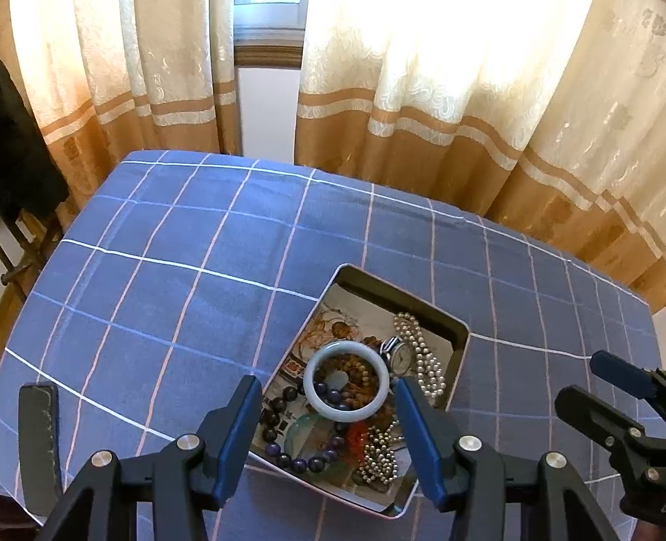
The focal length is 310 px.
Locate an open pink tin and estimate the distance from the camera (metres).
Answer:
[458,354], 0.286 metres

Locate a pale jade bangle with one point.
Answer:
(348, 381)

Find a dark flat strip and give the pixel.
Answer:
(40, 439)

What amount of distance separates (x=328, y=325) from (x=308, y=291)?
0.149 feet

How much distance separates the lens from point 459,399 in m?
0.28

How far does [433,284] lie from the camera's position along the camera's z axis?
0.36 m

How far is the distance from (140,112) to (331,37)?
51.1 centimetres

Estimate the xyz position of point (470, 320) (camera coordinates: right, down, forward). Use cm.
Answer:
(16.6, 5.7, 34.2)

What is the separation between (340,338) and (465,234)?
0.808 ft

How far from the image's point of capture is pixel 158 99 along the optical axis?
55.4 centimetres

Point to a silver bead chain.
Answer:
[377,457]

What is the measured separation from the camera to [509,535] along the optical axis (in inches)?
7.66

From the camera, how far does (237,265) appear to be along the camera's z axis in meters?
0.34

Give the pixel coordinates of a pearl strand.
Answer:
(427, 359)

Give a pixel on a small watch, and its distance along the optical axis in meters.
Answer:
(400, 356), 0.278 meters

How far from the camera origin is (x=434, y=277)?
14.50 inches

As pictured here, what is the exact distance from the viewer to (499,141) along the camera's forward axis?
635mm

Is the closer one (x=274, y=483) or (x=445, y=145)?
(x=274, y=483)

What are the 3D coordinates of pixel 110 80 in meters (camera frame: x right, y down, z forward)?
(-0.585, -0.535, 0.548)

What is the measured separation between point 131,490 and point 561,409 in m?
0.18

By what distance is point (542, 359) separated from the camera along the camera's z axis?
0.32 meters

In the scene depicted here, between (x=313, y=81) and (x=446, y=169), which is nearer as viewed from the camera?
(x=313, y=81)

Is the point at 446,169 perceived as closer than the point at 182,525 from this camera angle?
No
